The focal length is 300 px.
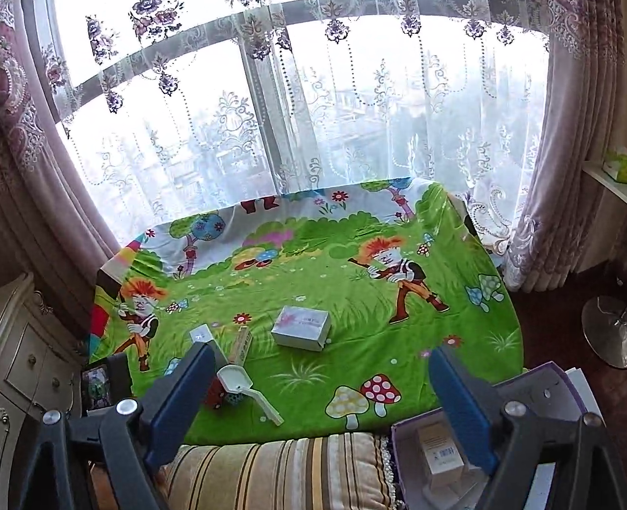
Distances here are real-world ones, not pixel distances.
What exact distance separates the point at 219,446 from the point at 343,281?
400 millimetres

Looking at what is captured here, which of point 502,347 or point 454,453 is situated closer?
point 454,453

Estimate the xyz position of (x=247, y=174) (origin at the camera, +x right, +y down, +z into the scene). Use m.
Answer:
(-0.205, -0.248, 0.899)

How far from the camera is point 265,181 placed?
915 millimetres

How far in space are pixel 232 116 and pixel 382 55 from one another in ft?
1.463

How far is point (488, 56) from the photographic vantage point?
2.117 ft

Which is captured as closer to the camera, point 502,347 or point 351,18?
point 502,347

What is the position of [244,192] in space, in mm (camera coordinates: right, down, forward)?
(-218, -197, 927)

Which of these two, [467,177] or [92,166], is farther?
[467,177]

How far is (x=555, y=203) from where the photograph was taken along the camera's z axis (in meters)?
0.783

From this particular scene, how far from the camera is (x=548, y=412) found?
14.40 inches

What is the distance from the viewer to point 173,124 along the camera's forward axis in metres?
0.737

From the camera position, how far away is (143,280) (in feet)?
2.278

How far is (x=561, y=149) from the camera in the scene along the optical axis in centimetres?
66.9

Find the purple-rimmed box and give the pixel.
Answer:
[568, 389]

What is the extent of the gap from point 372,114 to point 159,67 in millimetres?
613

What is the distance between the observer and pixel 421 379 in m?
0.421

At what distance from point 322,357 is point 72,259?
0.745m
